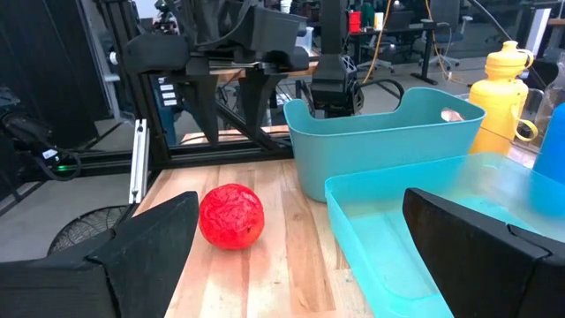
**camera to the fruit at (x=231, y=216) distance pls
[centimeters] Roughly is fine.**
It's about 32 cm away.

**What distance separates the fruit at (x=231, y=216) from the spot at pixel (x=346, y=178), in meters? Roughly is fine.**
About 0.15 m.

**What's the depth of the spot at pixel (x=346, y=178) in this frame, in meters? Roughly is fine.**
That's 0.37 m.

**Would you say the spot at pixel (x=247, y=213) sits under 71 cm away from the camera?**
yes

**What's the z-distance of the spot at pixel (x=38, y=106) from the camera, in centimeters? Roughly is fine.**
245 cm, roughly.

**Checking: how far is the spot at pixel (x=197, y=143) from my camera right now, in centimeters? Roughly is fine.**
About 62 cm from the camera.

